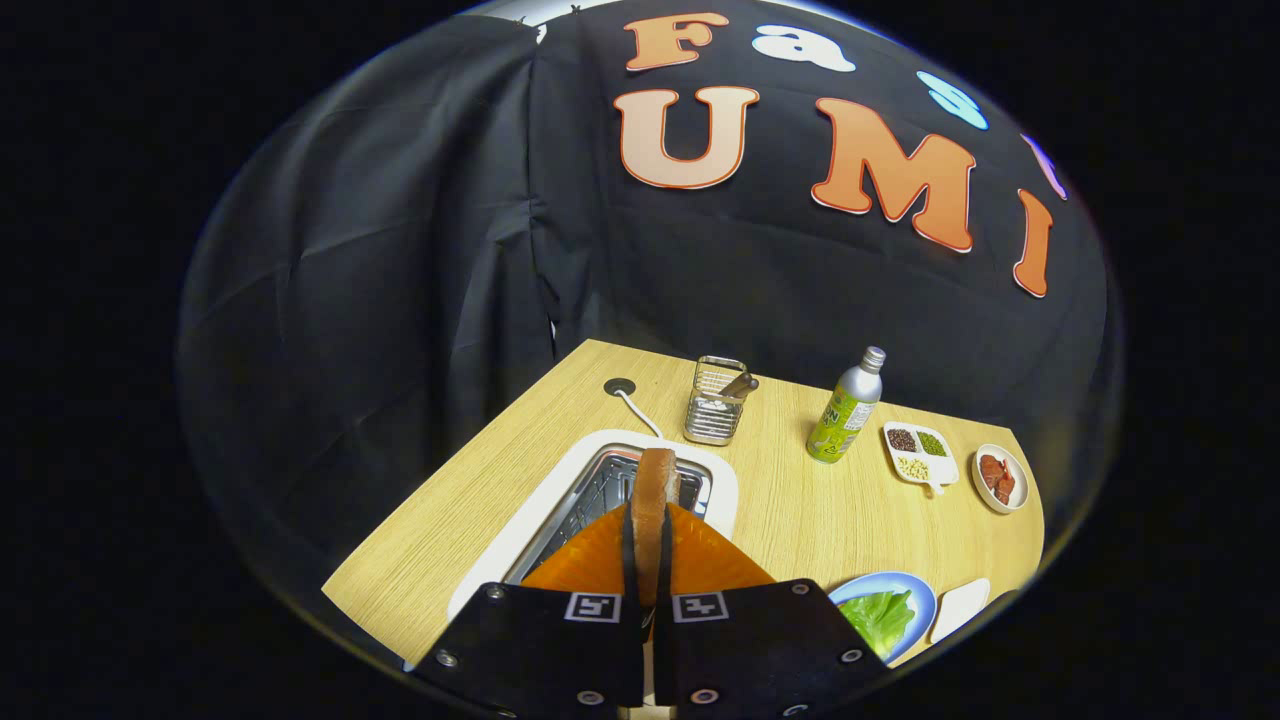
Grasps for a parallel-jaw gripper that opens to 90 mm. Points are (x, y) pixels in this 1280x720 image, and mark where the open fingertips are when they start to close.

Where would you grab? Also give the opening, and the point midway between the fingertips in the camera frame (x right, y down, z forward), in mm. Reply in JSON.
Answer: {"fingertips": [[711, 386], [770, 396]], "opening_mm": 71, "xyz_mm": [107, 24, 366]}

